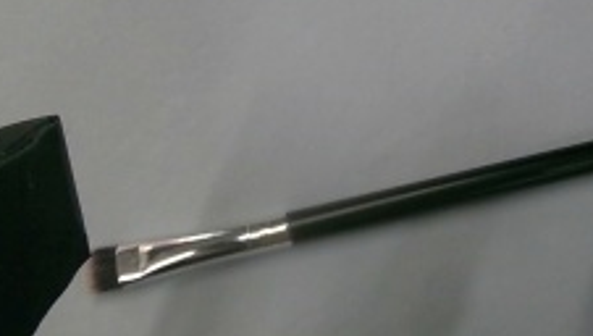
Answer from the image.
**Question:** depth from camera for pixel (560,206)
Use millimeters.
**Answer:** Around 125 mm.

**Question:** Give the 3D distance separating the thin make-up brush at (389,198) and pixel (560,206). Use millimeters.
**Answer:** Just about 38 mm.

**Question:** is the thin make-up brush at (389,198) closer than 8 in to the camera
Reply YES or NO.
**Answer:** YES

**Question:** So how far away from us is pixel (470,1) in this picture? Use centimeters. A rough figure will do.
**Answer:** Approximately 13 cm.

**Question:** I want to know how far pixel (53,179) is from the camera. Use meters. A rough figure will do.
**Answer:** I'd estimate 0.08 m.

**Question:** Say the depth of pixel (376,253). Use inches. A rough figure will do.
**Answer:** Estimated at 5 in.

